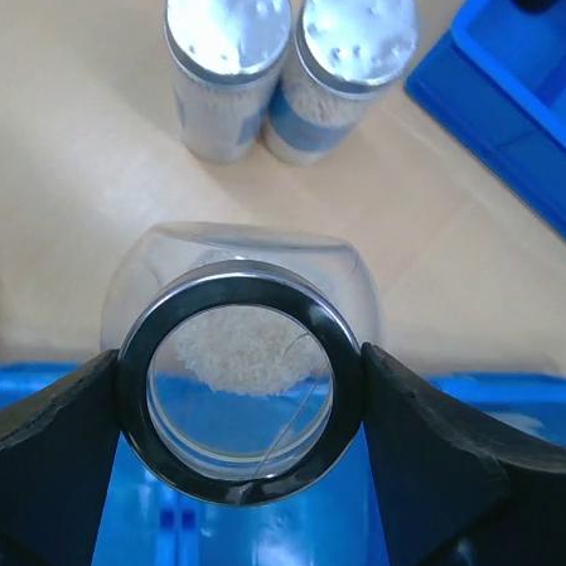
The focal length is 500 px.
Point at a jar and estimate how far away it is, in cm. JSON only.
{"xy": [226, 34], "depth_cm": 21.9}
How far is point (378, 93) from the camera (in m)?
0.246
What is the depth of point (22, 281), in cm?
35.1
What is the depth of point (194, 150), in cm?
35.5
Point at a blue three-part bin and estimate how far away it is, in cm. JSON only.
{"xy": [164, 541], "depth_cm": 25.1}
